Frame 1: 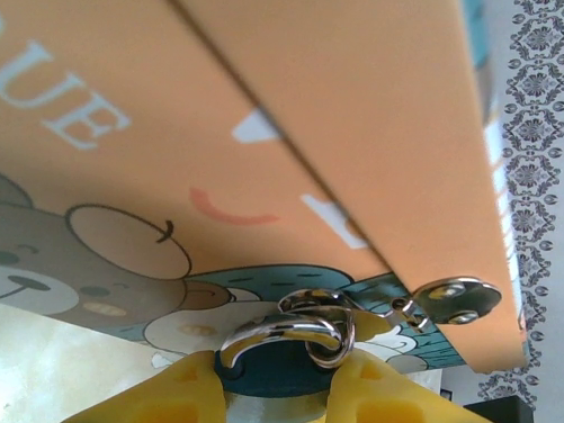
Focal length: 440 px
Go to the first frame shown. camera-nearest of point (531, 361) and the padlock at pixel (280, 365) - the padlock at pixel (280, 365)
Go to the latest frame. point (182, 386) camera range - 8 cm
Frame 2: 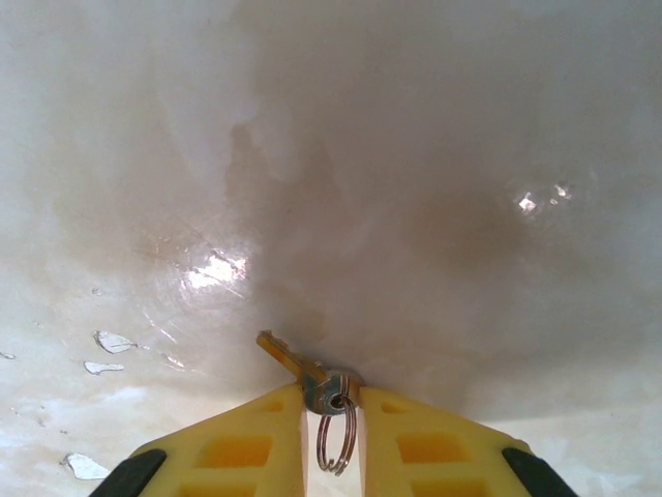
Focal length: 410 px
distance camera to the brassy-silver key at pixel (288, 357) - 9 cm
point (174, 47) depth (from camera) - 6 cm
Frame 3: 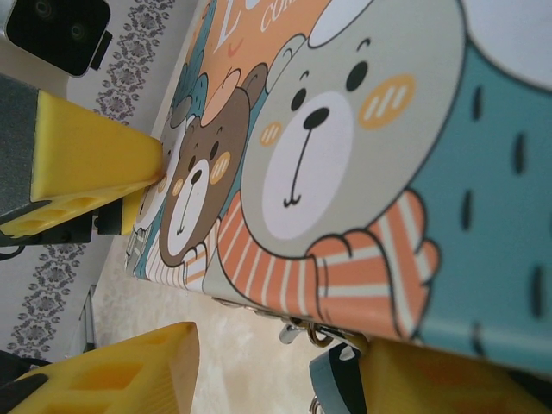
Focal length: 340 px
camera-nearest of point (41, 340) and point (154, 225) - point (154, 225)
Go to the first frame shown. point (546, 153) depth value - 58 cm
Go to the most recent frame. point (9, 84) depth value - 11 cm
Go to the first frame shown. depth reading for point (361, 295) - 7 cm
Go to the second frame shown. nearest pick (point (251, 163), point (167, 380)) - point (251, 163)
